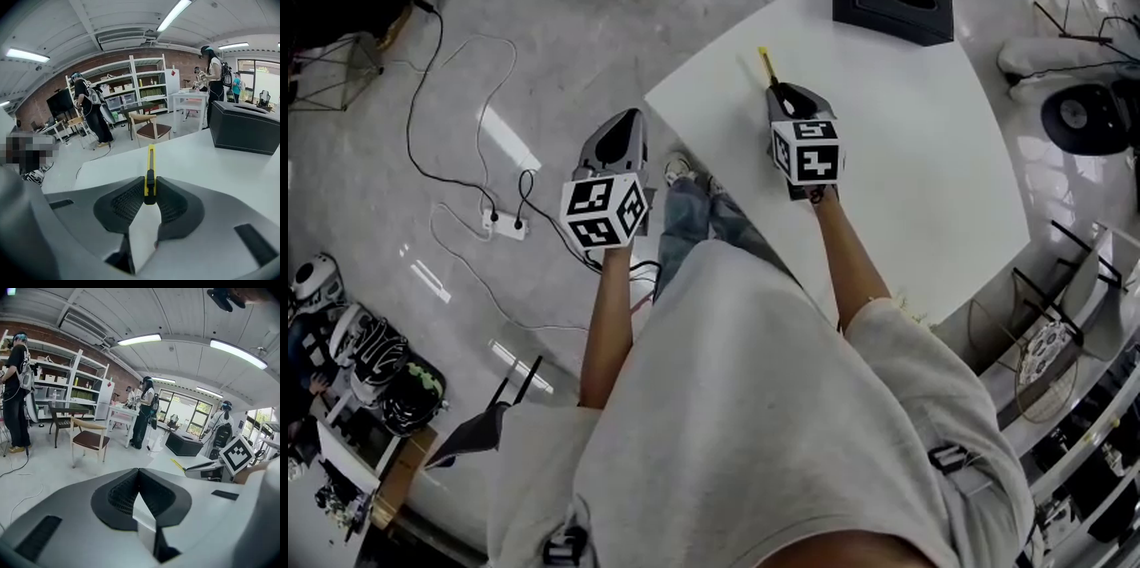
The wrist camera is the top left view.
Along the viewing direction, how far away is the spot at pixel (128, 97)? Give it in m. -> 2.270 m
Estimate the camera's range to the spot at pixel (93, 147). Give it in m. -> 1.872 m
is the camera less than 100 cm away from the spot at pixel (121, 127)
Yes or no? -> no
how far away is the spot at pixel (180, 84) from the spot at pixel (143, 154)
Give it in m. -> 3.880 m
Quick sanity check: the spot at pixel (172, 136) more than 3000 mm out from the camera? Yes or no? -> no
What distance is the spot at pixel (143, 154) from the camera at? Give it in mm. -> 209 mm
